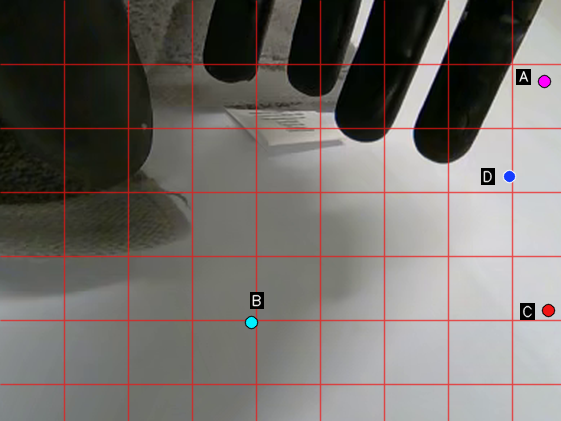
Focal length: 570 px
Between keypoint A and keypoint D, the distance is seventeen centimetres.
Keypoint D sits thirty centimetres from the camera.
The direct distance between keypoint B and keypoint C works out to thirteen centimetres.
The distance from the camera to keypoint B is eighteen centimetres.
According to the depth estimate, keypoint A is forty-two centimetres from the camera.
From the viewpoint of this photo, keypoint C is twenty-four centimetres away.
